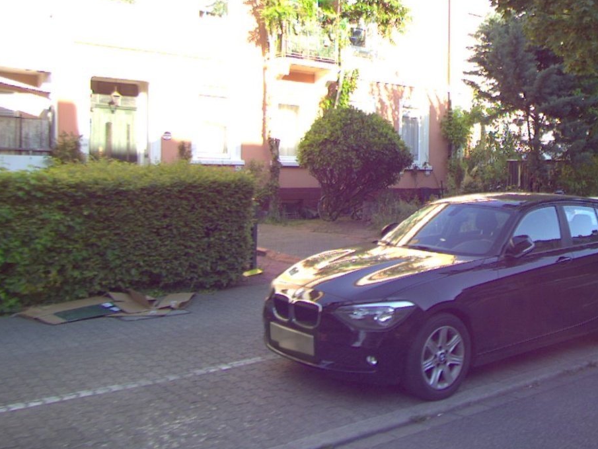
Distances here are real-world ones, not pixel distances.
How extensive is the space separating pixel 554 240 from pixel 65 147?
11.4 meters

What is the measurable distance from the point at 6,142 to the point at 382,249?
413 inches

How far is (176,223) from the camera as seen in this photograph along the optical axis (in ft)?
28.2

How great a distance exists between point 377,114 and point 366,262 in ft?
38.6

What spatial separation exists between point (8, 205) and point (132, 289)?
171 cm

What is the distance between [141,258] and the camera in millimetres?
8418

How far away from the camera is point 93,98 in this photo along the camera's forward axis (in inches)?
648

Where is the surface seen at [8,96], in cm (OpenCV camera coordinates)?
(-616, -266, 1466)

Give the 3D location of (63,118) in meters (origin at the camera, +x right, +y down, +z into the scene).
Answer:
(-5.23, -2.30, 15.22)

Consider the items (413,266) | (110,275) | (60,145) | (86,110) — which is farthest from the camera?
(86,110)

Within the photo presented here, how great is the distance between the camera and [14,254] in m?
7.60

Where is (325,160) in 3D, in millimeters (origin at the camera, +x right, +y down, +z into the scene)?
(633, -1449, 15349)

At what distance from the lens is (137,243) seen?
8.39m

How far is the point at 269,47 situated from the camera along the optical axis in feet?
56.7

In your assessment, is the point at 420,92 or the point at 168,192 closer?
the point at 168,192

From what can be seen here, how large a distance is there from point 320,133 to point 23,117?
629 centimetres

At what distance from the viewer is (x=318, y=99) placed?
18895 millimetres

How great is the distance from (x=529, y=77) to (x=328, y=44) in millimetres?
6584

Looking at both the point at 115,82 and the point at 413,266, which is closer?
the point at 413,266

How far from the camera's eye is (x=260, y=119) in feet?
58.7

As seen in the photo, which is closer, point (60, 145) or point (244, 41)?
point (60, 145)

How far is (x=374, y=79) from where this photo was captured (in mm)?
19985

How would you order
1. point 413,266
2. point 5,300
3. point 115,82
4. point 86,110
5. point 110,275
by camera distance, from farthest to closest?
point 115,82 > point 86,110 > point 110,275 > point 5,300 > point 413,266
